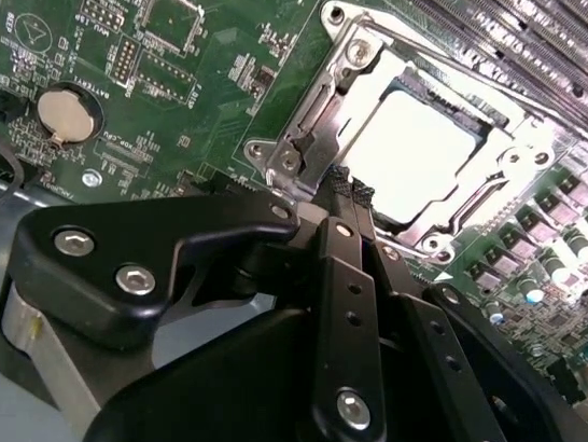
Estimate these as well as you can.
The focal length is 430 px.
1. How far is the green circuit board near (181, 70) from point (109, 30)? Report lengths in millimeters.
26 millimeters.
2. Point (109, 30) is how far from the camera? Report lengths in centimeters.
14.6 centimeters.
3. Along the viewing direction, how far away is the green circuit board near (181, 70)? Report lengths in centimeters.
15.2 centimeters.
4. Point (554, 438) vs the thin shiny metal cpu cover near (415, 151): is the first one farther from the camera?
No.
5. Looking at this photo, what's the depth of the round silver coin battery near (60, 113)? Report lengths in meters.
0.157 meters.
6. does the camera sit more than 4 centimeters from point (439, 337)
Yes.
